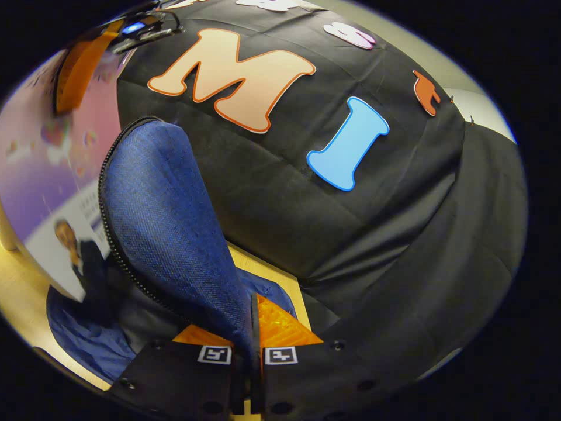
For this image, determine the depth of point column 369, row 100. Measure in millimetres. 445
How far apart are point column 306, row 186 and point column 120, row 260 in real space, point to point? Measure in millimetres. 491
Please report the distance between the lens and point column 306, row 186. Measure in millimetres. 516
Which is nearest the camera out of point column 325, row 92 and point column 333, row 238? point column 325, row 92
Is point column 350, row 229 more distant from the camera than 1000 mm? no
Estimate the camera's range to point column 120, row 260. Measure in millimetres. 58
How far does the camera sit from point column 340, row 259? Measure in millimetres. 658
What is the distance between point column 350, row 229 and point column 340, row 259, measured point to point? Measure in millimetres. 145
